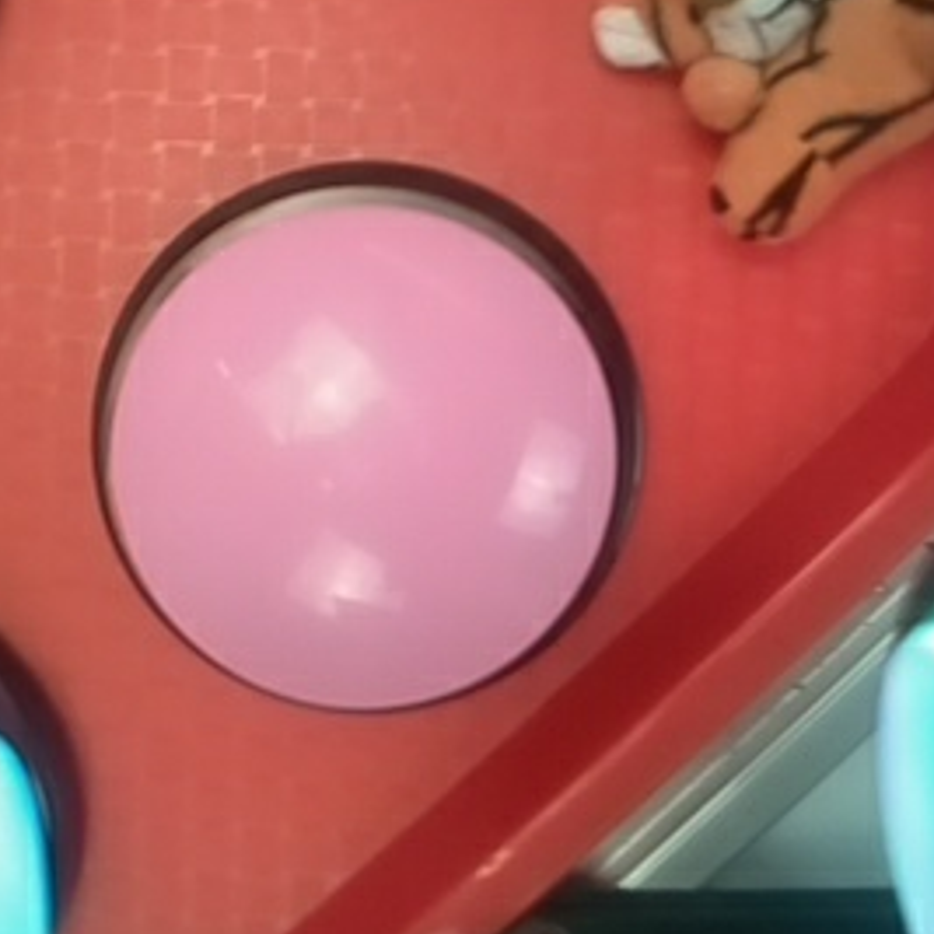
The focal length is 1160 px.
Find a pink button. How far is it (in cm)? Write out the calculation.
Location: (362, 439)
Opposite edges: (367, 166), (367, 711)
Span in the image = 711 − 166 = 545 px
Actual span ≈ 7.9 cm
Distance = focal length × actual span / span in the image = 1160 × 7.9 / 545 = 16.8 cm
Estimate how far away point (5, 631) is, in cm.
19.2
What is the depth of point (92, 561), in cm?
19.3
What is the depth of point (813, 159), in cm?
17.7
